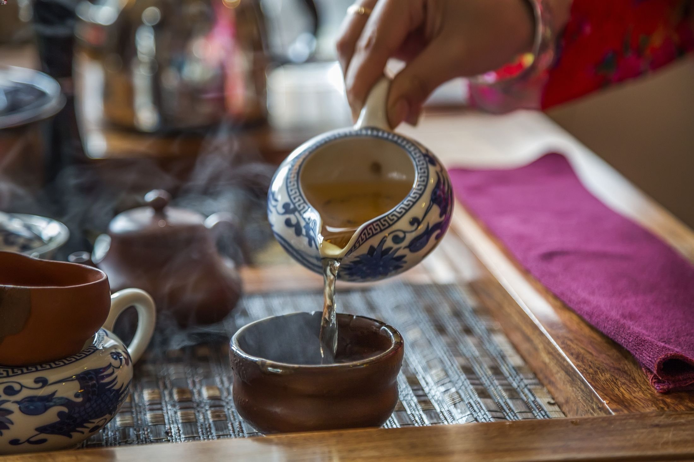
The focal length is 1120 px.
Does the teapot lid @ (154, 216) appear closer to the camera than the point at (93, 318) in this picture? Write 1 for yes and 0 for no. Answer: 0
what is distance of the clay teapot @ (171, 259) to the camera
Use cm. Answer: 58.5 cm
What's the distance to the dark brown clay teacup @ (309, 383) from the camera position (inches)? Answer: 17.8 in
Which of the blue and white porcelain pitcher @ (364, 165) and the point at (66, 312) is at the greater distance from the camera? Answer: the blue and white porcelain pitcher @ (364, 165)
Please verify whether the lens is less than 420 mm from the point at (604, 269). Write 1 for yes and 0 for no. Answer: 0
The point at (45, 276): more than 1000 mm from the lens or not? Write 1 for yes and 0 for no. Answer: 0
